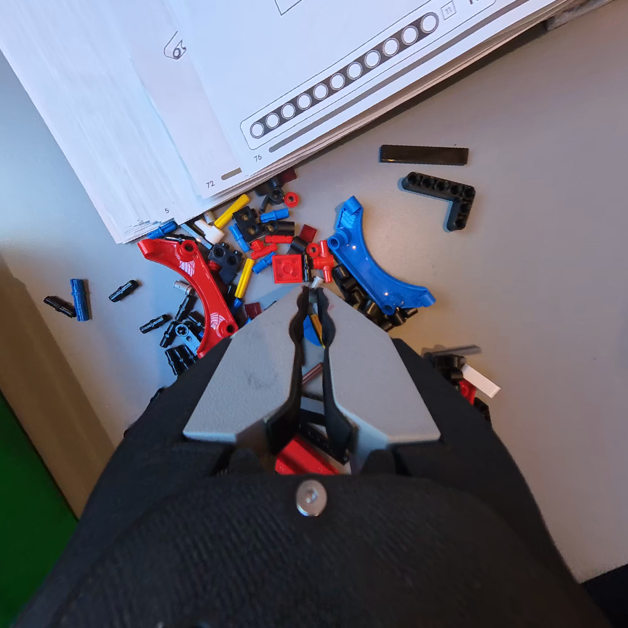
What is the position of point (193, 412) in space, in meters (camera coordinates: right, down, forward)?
(-0.032, 0.026, 0.070)

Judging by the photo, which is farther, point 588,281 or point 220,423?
point 588,281

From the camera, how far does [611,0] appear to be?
0.438ft

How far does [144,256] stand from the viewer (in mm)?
138

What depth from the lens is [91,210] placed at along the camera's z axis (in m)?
0.14

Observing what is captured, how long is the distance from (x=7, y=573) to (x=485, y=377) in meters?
0.28

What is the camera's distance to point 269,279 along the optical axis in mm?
154

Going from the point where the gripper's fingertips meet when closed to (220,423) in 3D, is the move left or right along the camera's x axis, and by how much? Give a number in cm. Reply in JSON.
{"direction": "left", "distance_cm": 2.3}

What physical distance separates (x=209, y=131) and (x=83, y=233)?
8.9 centimetres

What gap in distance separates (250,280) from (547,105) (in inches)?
7.46

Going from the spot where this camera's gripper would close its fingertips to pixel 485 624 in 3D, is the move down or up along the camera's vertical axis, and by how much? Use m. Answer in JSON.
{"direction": "down", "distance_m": 0.059}

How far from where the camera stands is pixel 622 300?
167 millimetres

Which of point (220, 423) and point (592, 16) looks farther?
point (592, 16)

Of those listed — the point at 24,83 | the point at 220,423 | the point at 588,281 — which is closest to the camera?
the point at 220,423

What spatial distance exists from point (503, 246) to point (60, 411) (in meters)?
0.29

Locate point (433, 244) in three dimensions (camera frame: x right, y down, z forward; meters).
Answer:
(0.070, -0.041, 0.155)

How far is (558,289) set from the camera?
16.4cm

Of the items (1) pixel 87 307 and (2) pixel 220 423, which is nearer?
(2) pixel 220 423

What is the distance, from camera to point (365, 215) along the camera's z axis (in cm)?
15.0

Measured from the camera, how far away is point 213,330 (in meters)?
0.15

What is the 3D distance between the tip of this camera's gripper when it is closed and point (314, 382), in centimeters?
6.1

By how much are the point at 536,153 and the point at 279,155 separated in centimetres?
14.4

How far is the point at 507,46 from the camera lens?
13.7 cm

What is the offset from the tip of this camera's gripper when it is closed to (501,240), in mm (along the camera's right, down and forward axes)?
(112, -29, 5)

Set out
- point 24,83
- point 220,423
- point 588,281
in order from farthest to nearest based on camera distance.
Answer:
point 588,281 → point 24,83 → point 220,423

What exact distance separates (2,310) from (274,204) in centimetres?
16.6

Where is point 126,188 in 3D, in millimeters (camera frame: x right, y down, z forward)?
(-98, -65, 137)
